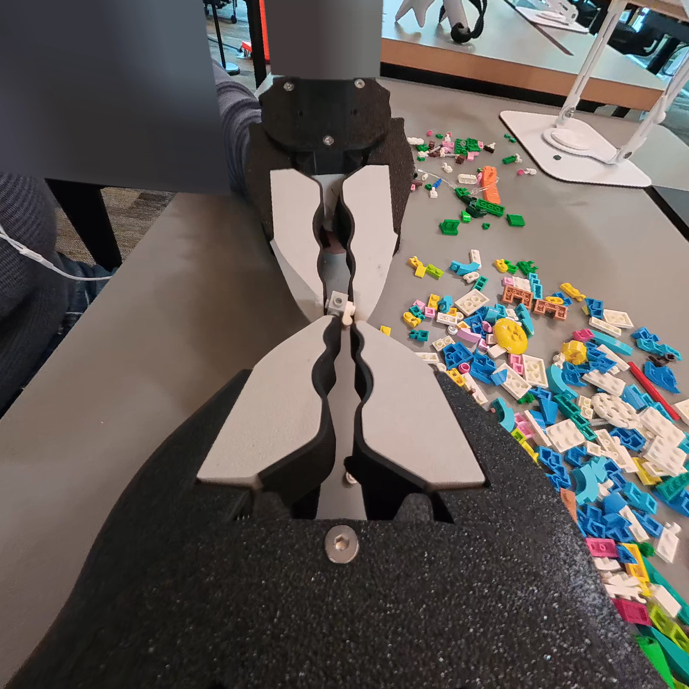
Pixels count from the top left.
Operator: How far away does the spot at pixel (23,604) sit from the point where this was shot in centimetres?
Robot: Approximately 12.5cm
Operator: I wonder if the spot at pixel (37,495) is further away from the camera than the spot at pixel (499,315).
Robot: No
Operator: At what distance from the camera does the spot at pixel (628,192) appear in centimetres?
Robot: Approximately 39.9cm
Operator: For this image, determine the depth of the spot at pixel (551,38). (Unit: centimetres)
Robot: Approximately 68.9cm
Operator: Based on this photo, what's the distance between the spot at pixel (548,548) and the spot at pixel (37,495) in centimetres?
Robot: Approximately 21.8cm
